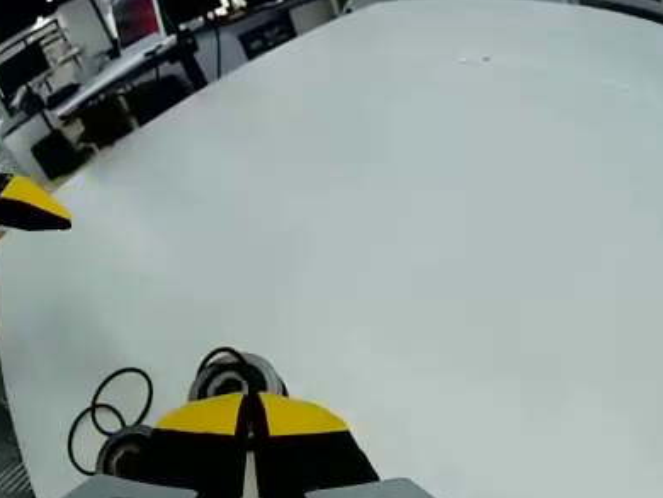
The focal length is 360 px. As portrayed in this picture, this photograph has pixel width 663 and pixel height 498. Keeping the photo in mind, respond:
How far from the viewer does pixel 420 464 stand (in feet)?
0.393

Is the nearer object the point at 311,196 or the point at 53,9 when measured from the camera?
the point at 311,196

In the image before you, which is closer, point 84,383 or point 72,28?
point 84,383

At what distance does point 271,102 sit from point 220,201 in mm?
204

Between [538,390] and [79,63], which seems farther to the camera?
[79,63]

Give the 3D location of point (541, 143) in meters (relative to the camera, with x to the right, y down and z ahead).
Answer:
(0.169, -0.075, 0.241)

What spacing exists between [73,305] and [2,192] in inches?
4.80

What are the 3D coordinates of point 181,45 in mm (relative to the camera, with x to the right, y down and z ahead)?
(-262, -376, 542)

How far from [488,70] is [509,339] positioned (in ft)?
1.103

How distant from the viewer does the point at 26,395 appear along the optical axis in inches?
6.49

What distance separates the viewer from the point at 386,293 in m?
0.183

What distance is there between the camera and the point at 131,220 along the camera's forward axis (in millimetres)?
295

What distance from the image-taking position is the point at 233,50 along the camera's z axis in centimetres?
163.2

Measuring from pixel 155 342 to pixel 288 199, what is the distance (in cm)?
13.6

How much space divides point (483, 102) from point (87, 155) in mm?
3242

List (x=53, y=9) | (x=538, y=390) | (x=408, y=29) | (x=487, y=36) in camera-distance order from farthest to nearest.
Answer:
(x=53, y=9)
(x=408, y=29)
(x=487, y=36)
(x=538, y=390)

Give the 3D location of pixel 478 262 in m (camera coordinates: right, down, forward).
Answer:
(0.079, 0.008, 0.183)

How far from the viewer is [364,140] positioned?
29.8cm

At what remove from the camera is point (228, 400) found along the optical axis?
0.096 m

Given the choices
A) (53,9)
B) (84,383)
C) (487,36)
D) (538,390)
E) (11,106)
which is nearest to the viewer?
(538,390)

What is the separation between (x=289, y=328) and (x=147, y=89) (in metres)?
2.082

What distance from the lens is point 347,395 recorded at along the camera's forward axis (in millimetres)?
148

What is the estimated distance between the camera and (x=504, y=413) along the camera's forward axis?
12.5 cm
